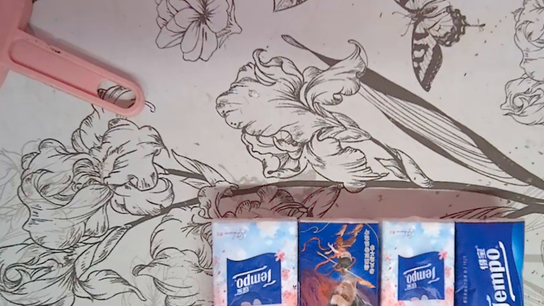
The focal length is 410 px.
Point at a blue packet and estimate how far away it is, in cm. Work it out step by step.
Position in the image: (489, 244)
Endpoints: (455, 279), (521, 279)
Size in the image = 521 − 455 = 66 px
Real size ≈ 4.6 cm
Distance from the camera = focal length × real size ÷ size in the image = 410 × 4.6 ÷ 66 = 28.6 cm
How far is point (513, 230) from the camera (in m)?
0.272
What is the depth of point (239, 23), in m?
0.271
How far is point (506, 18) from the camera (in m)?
0.305
